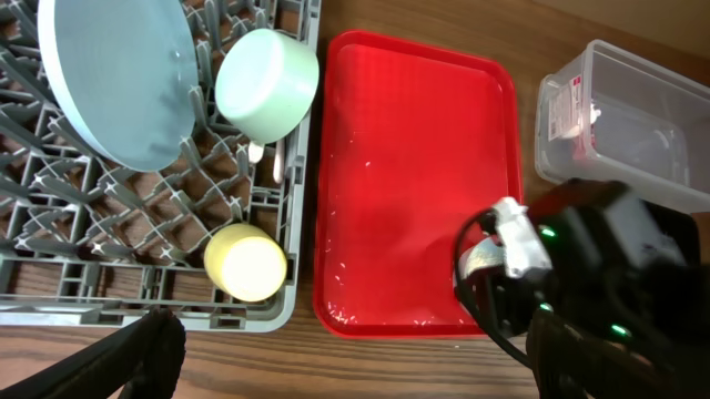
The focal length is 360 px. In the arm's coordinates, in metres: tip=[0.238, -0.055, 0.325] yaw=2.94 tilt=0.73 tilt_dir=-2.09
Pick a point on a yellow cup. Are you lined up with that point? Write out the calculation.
Yellow cup: at (245, 258)
Spot straight below the gripper: (280, 297)
Gap right in the picture: about -0.032 m
Gap up in the picture: about 0.033 m
Picture right, in the arm's axes = (cos(yaw), sin(yaw)) = (cos(2.94), sin(2.94)) = (-0.980, 0.200)
Picture up, in the arm's axes = (-sin(yaw), cos(yaw)) = (-0.200, -0.980)
Move = gap right * picture right + gap up * picture up = -0.032 * (-0.980, 0.200) + 0.033 * (-0.200, -0.980) = (0.025, -0.039) m
New position = tip + move = (0.238, -0.055) + (0.025, -0.039) = (0.263, -0.094) m
Distance to move = sqrt(0.025^2 + (-0.039)^2) = 0.046 m
Lined up (within 0.02 m)? 0.046 >= 0.02, so no
